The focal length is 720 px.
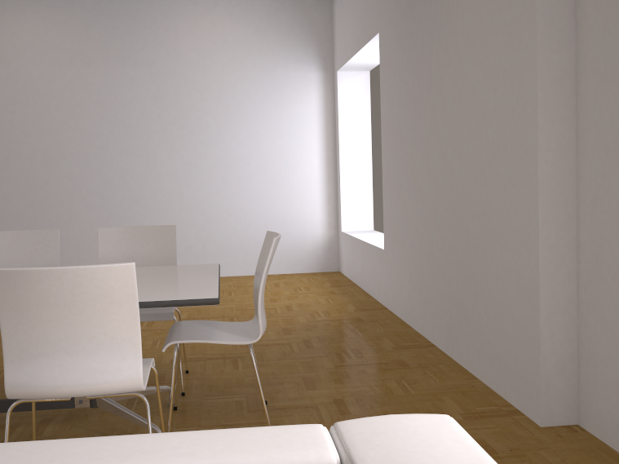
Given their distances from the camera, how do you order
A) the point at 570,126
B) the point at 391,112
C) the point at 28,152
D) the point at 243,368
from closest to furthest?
the point at 570,126, the point at 243,368, the point at 391,112, the point at 28,152

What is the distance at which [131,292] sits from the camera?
2.50 m

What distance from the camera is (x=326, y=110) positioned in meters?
8.93

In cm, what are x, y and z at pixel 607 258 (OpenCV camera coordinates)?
(127, 11, 309)

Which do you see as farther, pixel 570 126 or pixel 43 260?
pixel 43 260

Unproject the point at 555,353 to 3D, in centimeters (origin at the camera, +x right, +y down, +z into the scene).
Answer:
(114, 56, 337)

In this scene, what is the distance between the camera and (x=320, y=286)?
25.9 ft

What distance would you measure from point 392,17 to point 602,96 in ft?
10.1

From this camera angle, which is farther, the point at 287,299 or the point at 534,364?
the point at 287,299

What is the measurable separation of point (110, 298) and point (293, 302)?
179 inches

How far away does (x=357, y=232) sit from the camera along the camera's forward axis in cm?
866

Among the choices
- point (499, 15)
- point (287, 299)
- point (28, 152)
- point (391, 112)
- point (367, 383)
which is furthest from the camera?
point (28, 152)

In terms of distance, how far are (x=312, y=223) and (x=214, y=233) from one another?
1217mm

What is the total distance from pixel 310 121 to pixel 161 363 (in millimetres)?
4801

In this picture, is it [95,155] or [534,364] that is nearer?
[534,364]

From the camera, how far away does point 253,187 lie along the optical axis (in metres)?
8.89

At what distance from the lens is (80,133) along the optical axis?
860 cm

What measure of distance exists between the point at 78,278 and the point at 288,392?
190cm

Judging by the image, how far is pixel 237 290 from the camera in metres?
7.78

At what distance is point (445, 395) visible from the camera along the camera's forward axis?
391 centimetres

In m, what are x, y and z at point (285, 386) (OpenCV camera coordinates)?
(-0.14, 0.89, 4.18)

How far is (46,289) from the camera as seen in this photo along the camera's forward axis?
243cm

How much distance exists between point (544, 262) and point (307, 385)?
1.57 metres
